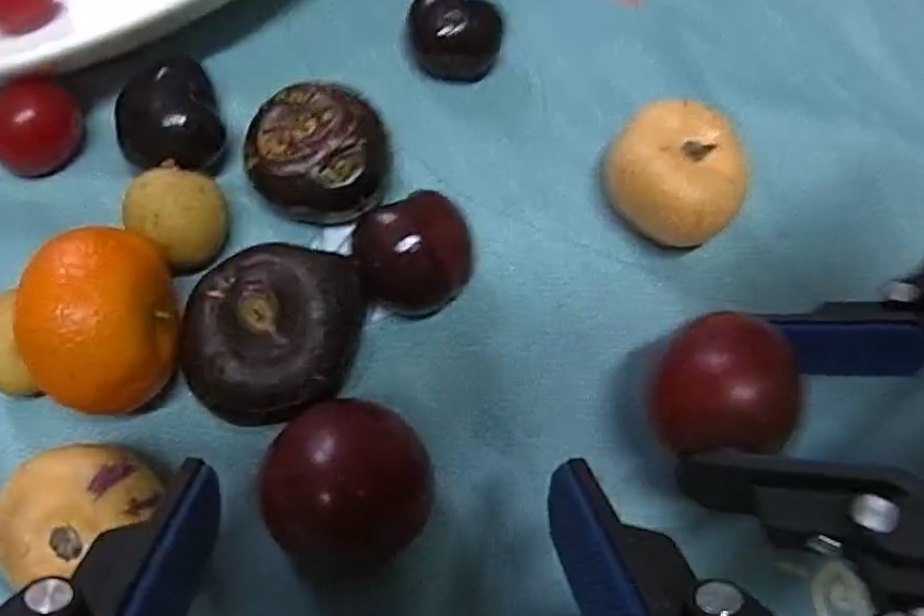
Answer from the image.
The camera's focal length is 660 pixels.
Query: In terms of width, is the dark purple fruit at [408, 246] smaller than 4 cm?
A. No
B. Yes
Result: B. Yes
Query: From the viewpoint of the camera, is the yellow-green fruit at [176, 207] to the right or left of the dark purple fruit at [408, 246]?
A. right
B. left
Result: B. left
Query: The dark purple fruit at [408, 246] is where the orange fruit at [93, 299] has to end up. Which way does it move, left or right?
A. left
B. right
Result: B. right
